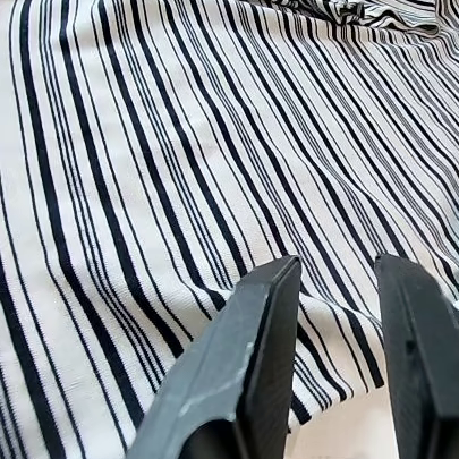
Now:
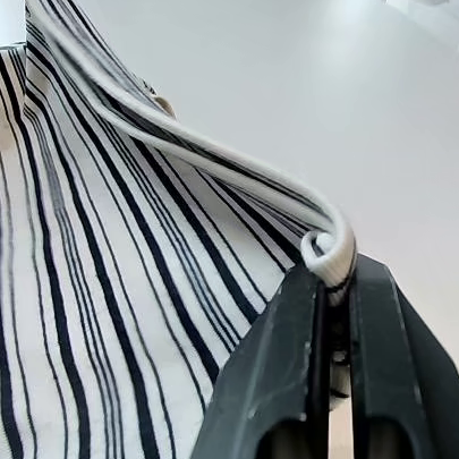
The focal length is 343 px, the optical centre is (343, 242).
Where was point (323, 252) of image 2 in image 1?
moved
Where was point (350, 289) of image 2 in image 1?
on the gripper
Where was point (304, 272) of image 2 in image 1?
on the gripper
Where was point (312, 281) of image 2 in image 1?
on the gripper
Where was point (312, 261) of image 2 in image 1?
moved
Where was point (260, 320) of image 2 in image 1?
on the gripper
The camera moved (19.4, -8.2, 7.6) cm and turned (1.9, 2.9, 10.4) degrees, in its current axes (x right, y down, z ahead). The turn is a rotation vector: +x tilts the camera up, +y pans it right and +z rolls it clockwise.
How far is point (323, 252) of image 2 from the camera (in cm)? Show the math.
In image 1: it moved, so can't triangulate
Depth ~ 7.8 cm
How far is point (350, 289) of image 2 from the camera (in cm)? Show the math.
In image 1: it moves with the camera, so can't triangulate
Depth ~ 7.3 cm
